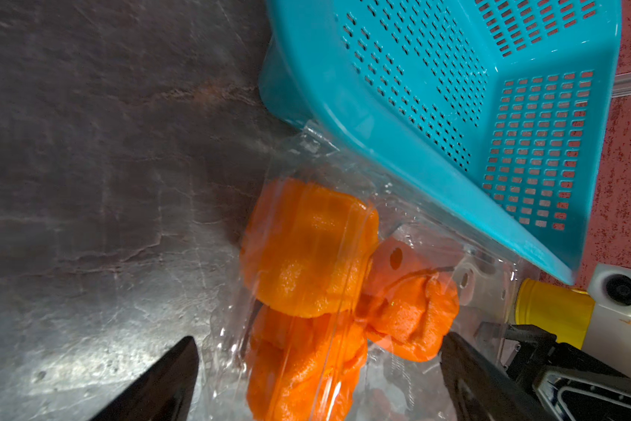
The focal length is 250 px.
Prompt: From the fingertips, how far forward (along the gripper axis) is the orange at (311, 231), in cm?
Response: 3.5 cm in the pointing direction.

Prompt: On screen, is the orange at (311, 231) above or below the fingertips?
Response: The orange at (311, 231) appears above the fingertips in the camera image.

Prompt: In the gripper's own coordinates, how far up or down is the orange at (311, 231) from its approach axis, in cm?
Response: Go 2.5 cm up.

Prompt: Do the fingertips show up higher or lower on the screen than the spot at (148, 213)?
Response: In the photo, the fingertips appear lower than the spot at (148, 213).

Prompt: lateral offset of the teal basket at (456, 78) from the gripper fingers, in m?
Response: From here, 0.147 m to the right.

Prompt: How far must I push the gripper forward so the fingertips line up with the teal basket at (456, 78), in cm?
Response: About 23.6 cm.

